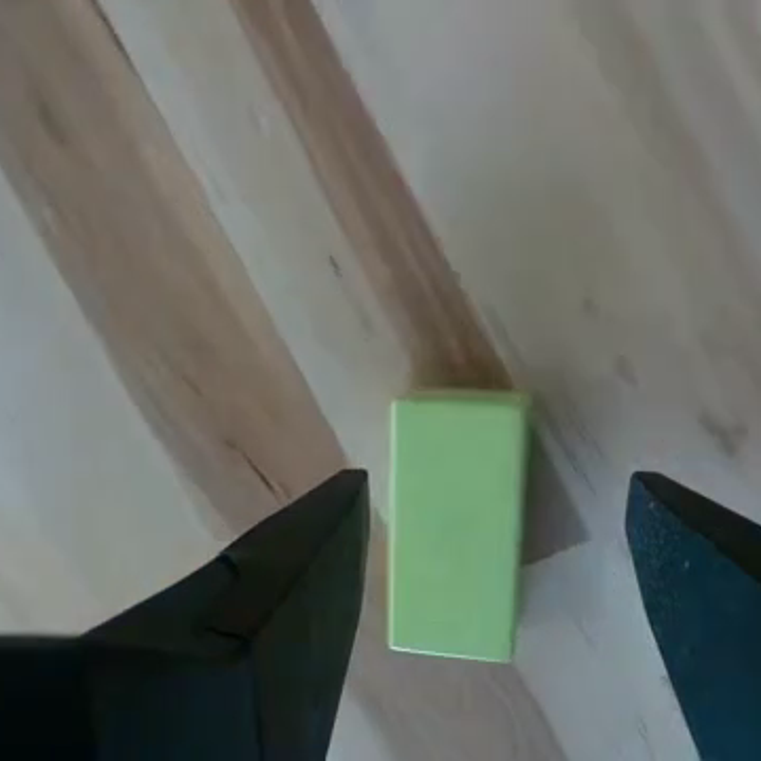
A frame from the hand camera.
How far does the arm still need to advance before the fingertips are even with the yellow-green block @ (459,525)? 3.6 cm
